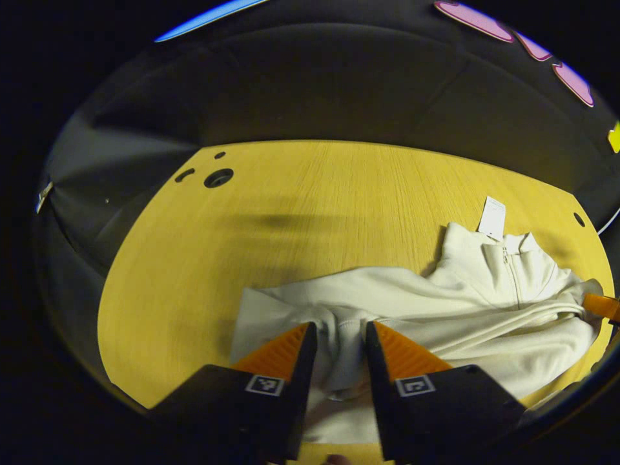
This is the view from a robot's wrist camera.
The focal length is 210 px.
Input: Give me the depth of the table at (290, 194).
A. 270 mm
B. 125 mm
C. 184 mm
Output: A
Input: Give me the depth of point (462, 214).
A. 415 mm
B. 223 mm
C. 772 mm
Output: B
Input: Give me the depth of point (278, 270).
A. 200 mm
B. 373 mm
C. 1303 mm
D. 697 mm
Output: A
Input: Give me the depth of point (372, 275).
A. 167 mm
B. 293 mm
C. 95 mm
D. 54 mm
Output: A
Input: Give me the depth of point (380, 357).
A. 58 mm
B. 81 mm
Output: B
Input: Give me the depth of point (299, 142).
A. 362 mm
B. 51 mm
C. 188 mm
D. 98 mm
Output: A
